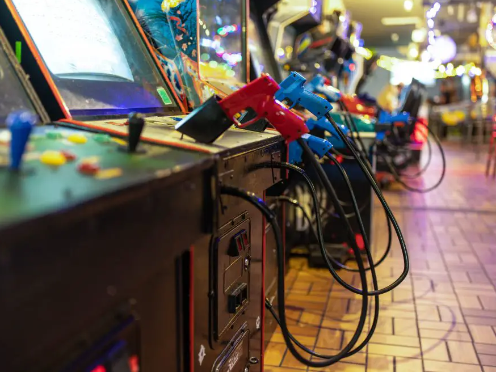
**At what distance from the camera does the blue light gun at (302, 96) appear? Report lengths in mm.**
Looks like 2014 millimeters.

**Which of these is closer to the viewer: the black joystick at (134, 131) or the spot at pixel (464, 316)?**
I'd say the black joystick at (134, 131).

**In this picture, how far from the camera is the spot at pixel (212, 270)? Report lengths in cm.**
About 172.0 centimeters.

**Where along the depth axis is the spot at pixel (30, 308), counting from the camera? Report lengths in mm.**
Its depth is about 1152 millimeters.

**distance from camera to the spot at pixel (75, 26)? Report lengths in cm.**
Roughly 188.2 centimeters.

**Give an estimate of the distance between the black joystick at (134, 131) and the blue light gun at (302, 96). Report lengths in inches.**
It comes to 27.4 inches.

